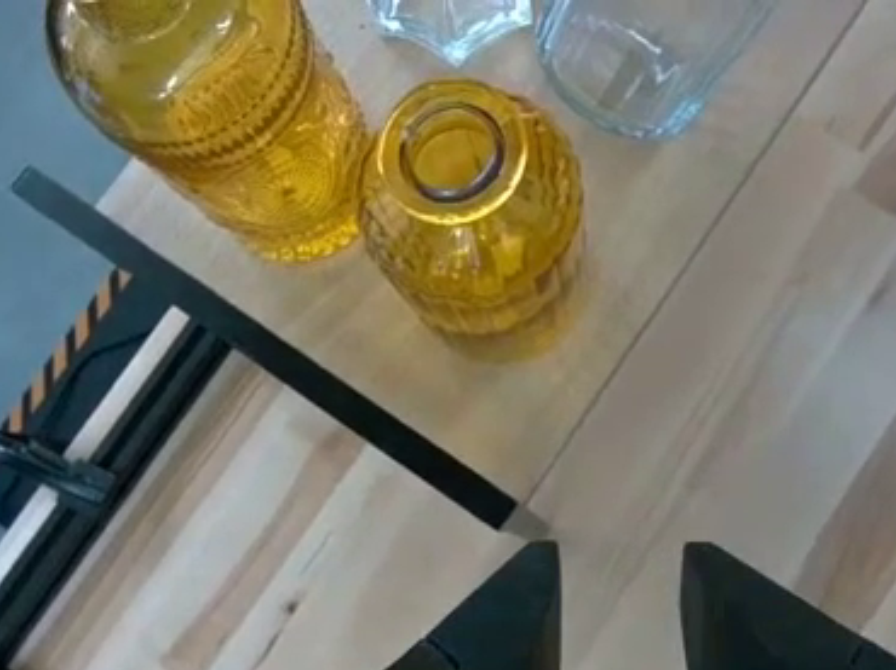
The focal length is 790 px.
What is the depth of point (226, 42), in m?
0.19
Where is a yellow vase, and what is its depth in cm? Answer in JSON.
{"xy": [471, 177], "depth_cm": 18.4}
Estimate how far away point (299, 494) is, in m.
0.42
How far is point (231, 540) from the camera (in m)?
0.42
